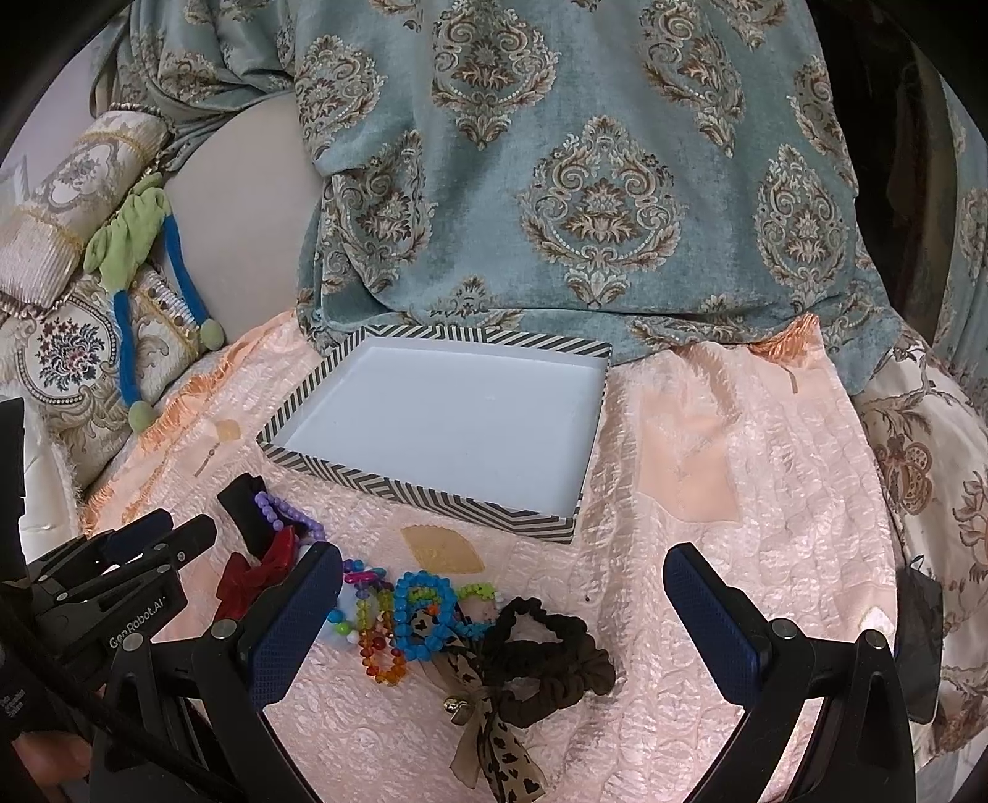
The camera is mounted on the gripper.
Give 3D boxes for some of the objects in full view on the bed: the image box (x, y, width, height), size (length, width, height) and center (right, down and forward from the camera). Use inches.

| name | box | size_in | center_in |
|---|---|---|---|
| black scrunchie | [480, 597, 136, 131] | [2.9, 2.8, 1.2] | [1.1, 5.9, 7.4] |
| orange beaded bracelet | [357, 590, 50, 96] | [2.5, 1.1, 1.2] | [-3.0, 5.9, 8.1] |

